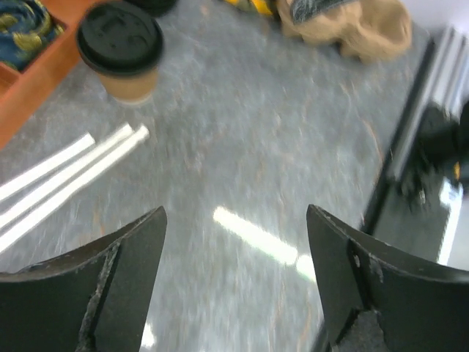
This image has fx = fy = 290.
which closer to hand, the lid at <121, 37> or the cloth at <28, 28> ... the lid
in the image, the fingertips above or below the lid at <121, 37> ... below
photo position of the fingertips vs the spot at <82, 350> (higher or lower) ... higher
